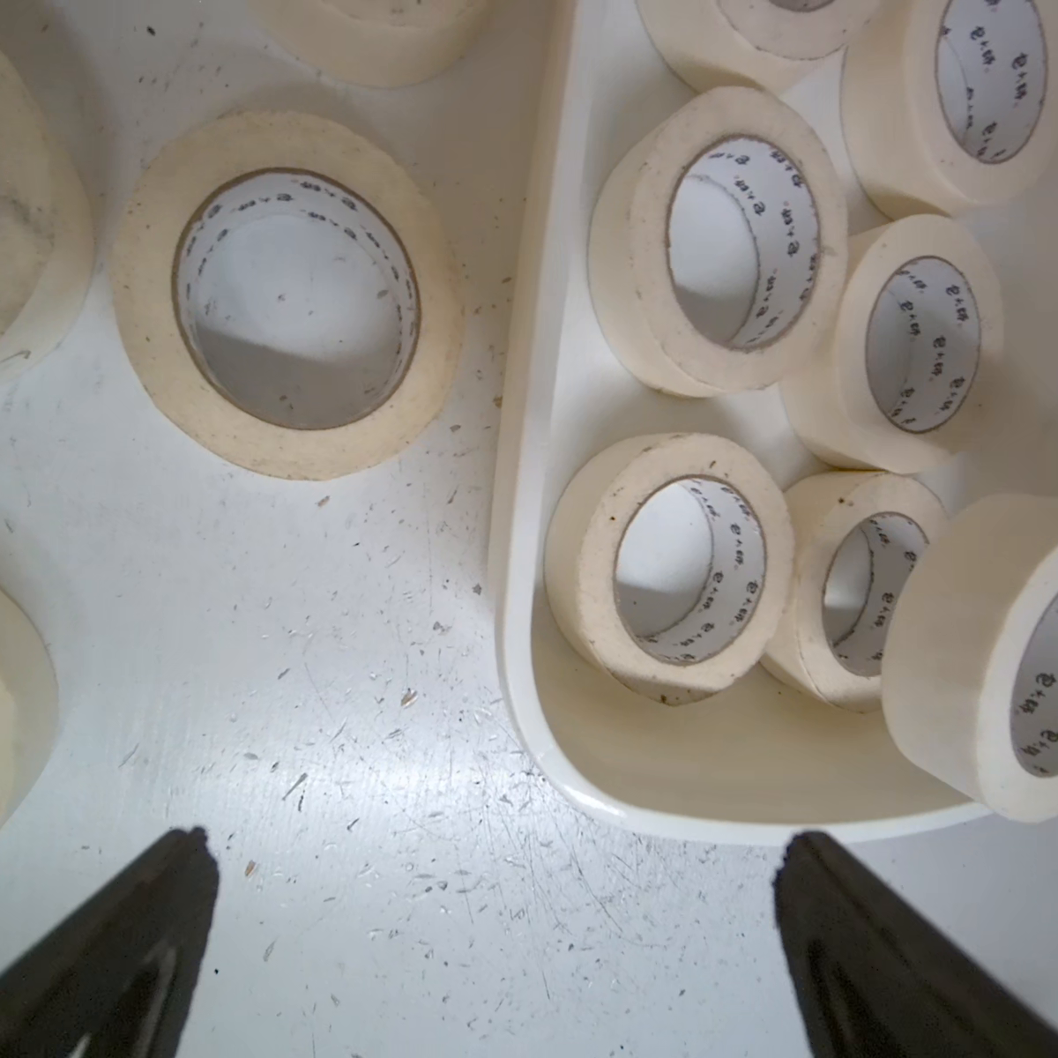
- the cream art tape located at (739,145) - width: 5 in
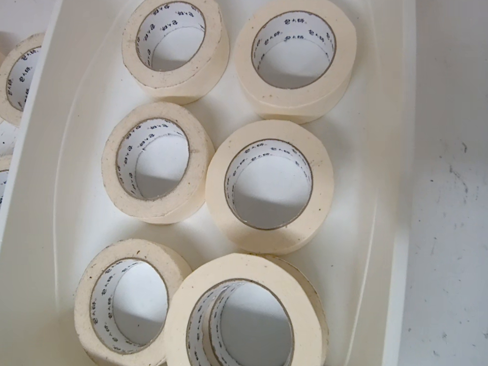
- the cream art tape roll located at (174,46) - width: 4 in
